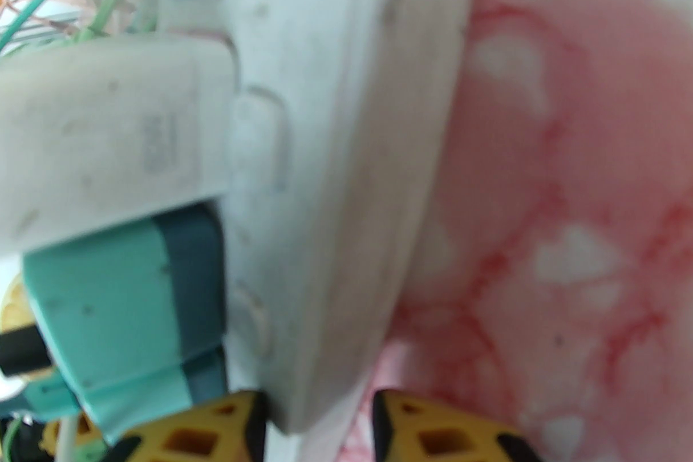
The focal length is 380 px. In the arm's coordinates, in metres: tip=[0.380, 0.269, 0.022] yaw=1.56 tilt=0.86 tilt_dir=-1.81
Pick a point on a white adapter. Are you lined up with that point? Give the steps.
White adapter: pixel (92, 134)
Where the gripper would land if lowered straight down: (328, 412)
Gap right in the picture ~ -0.010 m
Gap up in the picture ~ 0.072 m
Picture right, in the arm's axes = (cos(yaw), sin(yaw)) = (cos(1.56), sin(1.56)) = (0.011, 1.000)
Picture up, in the arm's axes = (-sin(yaw), cos(yaw)) = (-1.000, 0.011)
Move = gap right * picture right + gap up * picture up = -0.010 * (0.011, 1.000) + 0.072 * (-1.000, 0.011) = (-0.072, -0.009) m
New position = tip + move = (0.380, 0.269) + (-0.072, -0.009) = (0.308, 0.260) m
Length of the move = sqrt((-0.072)**2 + (-0.009)**2) = 0.073 m
Lined up (within 0.02 m)? 0.073 >= 0.02, so no
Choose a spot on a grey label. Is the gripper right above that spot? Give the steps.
Grey label: pixel (159, 142)
Where the gripper would land if lowered straight down: (328, 412)
Gap right in the picture ~ -0.010 m
Gap up in the picture ~ 0.069 m
Picture right, in the arm's axes = (cos(yaw), sin(yaw)) = (cos(1.56), sin(1.56)) = (0.011, 1.000)
Picture up, in the arm's axes = (-sin(yaw), cos(yaw)) = (-1.000, 0.011)
Move = gap right * picture right + gap up * picture up = -0.010 * (0.011, 1.000) + 0.069 * (-1.000, 0.011) = (-0.069, -0.009) m
New position = tip + move = (0.380, 0.269) + (-0.069, -0.009) = (0.311, 0.260) m
Length of the move = sqrt((-0.069)**2 + (-0.009)**2) = 0.070 m
Lined up (within 0.02 m)? 0.070 >= 0.02, so no
